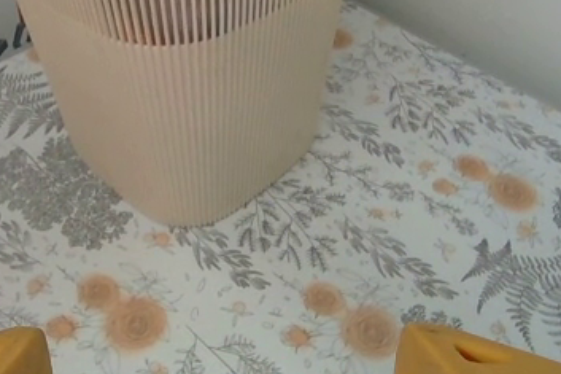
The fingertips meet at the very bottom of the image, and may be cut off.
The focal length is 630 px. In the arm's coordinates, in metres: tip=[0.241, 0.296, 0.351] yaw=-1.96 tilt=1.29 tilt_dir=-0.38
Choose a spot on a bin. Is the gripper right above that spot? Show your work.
Bin: pixel (180, 2)
Going straight down, the gripper lands: below the picture
Error right in the picture ≈ -0.025 m
Error up in the picture ≈ 0.275 m
Picture right, in the arm's axes = (cos(yaw), sin(yaw)) = (cos(-1.96), sin(-1.96)) = (-0.379, -0.925)
Picture up, in the arm's axes = (-sin(yaw), cos(yaw)) = (0.925, -0.379)
Move = error right * picture right + error up * picture up = -0.025 * (-0.379, -0.925) + 0.275 * (0.925, -0.379) = (0.264, -0.081) m
Target = tip + move = (0.241, 0.296) + (0.264, -0.081) = (0.505, 0.215) m
Length of the move = sqrt(0.264^2 + (-0.081)^2) = 0.276 m
Lined up (within 0.02 m)? 0.276 >= 0.02, so no
